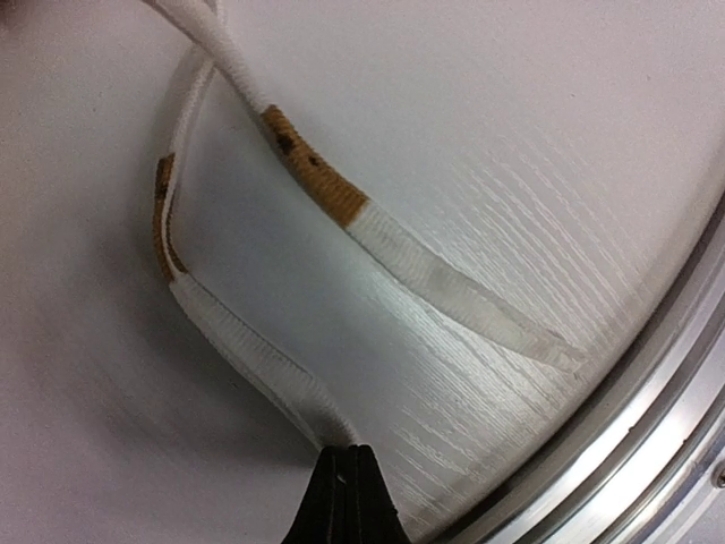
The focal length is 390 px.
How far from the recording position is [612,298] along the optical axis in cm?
9.6

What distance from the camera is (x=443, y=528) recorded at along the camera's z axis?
0.099 metres

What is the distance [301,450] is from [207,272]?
5.4cm

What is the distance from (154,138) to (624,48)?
5.84 inches

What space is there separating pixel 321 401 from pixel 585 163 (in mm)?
98

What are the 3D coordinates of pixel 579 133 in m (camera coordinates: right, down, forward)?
(0.065, -0.038, 0.093)

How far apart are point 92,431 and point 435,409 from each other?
0.349ft

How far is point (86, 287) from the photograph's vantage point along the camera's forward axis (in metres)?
0.093

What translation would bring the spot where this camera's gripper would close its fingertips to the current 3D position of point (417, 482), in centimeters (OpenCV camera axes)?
(1.9, 0.9, 0.5)

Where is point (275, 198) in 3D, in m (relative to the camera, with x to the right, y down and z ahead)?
(-0.019, -0.016, 0.093)

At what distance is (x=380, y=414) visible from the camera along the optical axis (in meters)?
0.096

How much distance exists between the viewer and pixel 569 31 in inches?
3.57

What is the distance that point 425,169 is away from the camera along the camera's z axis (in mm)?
93

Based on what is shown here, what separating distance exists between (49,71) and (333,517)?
15.2cm

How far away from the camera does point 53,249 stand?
0.093 metres

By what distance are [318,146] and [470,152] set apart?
39 mm

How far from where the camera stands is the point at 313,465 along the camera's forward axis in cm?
9.7

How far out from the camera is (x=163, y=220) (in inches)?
3.62

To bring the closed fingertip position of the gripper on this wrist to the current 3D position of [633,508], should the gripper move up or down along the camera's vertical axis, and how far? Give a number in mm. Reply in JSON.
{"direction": "down", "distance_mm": 31}

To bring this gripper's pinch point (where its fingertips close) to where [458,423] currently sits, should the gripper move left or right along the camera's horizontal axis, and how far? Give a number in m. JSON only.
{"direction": "right", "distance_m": 0.029}

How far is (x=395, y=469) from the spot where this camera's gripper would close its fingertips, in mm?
14

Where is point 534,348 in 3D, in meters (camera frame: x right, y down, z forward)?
(0.050, 0.023, 0.096)
